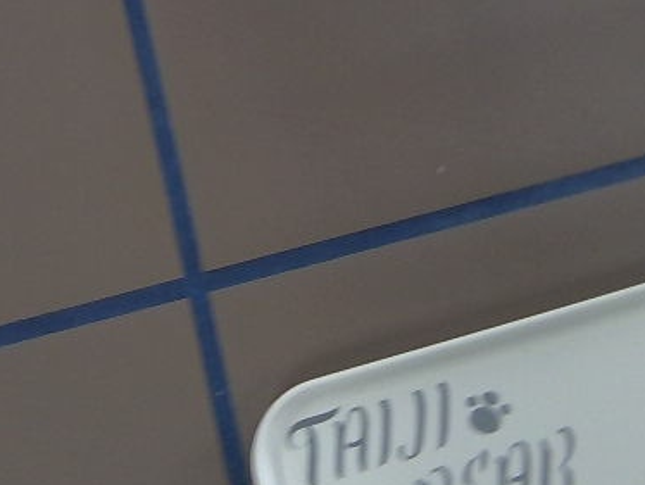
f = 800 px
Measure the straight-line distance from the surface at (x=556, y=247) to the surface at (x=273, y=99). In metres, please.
0.156
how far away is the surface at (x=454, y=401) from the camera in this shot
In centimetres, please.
39.0
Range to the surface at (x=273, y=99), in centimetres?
39.4
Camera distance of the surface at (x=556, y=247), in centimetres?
39.9
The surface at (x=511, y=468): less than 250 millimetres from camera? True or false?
False.
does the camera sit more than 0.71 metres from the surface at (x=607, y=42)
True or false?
False.
